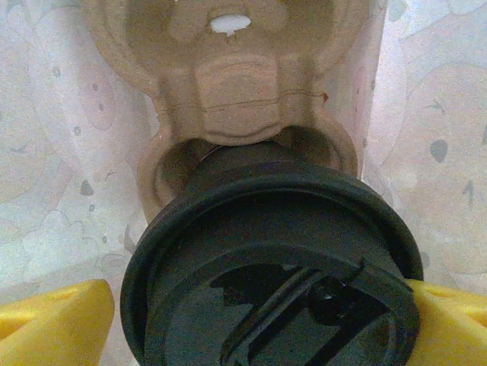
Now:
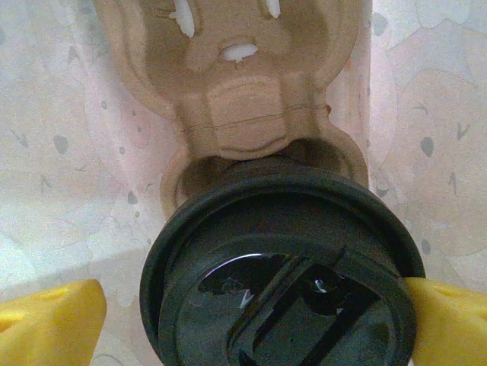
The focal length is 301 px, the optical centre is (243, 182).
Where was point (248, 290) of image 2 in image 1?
moved
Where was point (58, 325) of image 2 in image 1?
on the gripper
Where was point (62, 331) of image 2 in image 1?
on the gripper
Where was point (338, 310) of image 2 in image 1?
moved
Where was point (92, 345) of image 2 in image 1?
on the gripper
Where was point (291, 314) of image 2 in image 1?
moved
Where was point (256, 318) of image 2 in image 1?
moved
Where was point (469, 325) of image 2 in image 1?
on the gripper
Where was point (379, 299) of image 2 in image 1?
on the gripper
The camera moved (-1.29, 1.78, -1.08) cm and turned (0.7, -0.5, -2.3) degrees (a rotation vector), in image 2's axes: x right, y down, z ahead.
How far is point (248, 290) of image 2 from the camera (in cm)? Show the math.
Match in image 1: it moved, so can't triangulate
Depth ≈ 7.5 cm
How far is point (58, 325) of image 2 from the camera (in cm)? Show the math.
Match in image 1: it moves with the camera, so can't triangulate
Depth ≈ 7.4 cm
